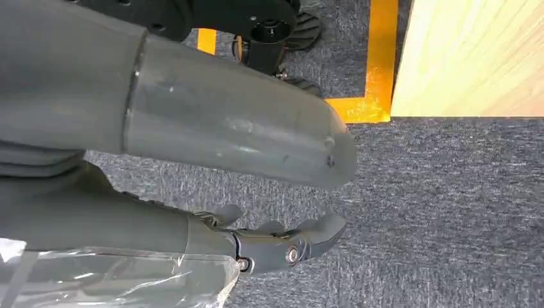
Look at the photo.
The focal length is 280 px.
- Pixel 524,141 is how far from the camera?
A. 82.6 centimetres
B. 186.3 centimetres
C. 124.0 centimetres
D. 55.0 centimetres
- D
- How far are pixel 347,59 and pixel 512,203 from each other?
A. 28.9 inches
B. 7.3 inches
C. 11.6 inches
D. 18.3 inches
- D
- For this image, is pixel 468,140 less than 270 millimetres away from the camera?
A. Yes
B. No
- B
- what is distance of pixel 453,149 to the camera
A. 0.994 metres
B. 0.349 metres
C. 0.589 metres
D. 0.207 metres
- C
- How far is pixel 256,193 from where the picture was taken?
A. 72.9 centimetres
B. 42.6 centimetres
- A
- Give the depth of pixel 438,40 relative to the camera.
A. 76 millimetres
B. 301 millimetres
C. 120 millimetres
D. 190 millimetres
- B
